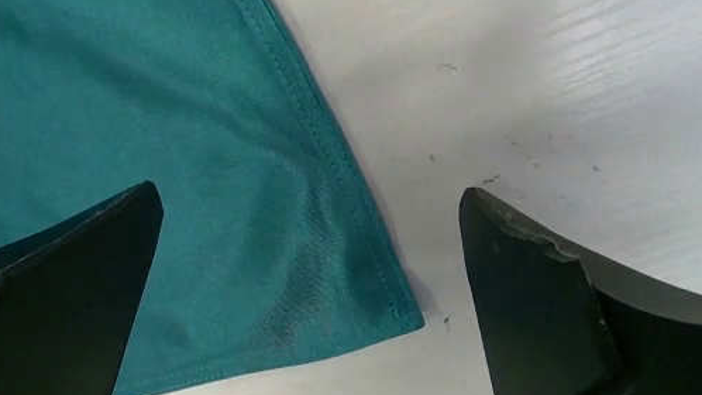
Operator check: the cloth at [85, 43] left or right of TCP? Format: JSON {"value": "left"}
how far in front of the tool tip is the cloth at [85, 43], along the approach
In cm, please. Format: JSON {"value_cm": 5.1}
